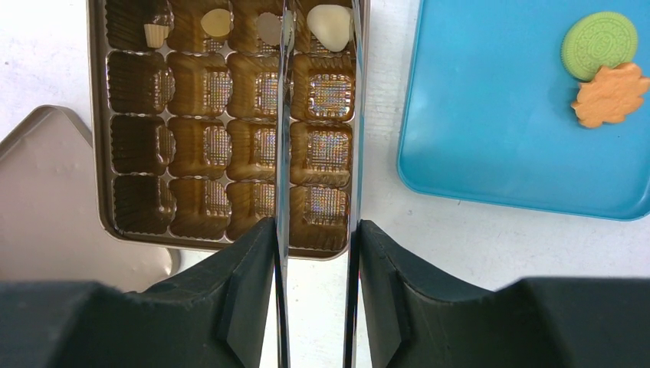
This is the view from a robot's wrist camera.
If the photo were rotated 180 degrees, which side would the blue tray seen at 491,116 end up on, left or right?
left
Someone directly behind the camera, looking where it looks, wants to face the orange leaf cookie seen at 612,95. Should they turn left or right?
right
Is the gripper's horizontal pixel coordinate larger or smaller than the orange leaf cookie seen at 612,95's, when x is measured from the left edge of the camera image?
smaller
